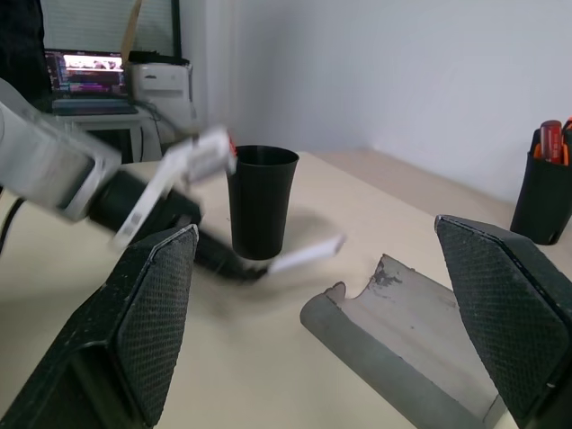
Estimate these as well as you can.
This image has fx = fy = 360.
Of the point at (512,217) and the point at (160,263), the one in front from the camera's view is the point at (160,263).
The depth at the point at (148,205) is 24.9 cm.
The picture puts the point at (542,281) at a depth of 6.4 cm.
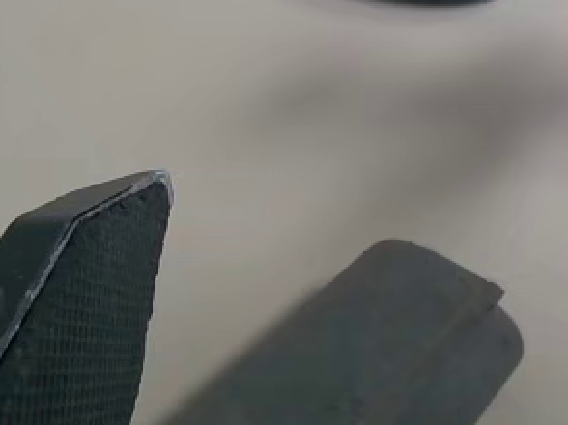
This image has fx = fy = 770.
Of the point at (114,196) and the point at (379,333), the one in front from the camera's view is the point at (114,196).
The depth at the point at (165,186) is 10.4 cm.
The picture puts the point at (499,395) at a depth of 25.7 cm.
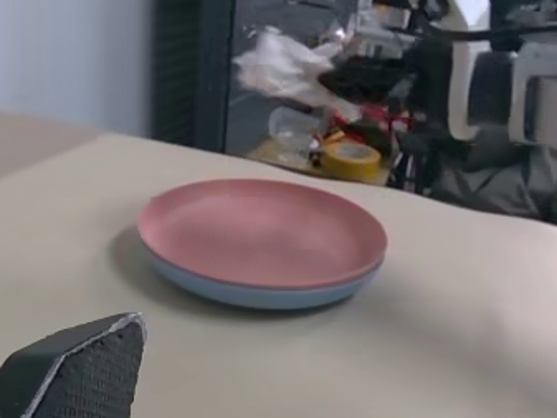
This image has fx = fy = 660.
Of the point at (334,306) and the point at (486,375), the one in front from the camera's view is the point at (486,375).
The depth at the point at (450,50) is 42.2 cm.
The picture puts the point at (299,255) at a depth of 52.4 cm.
